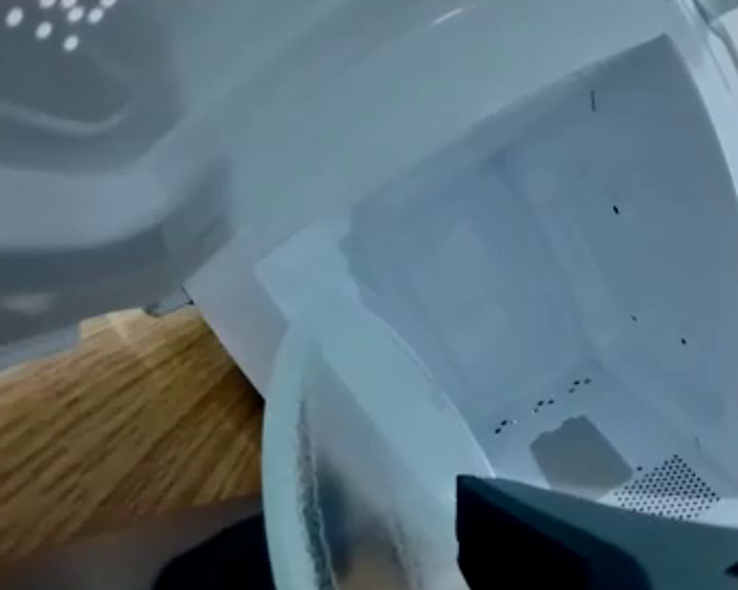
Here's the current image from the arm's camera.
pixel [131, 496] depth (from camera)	7 centimeters.
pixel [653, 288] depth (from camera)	19 centimeters.
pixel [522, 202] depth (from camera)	30 centimeters.
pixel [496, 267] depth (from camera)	33 centimeters.
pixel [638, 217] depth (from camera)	17 centimeters.
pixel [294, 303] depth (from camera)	11 centimeters.
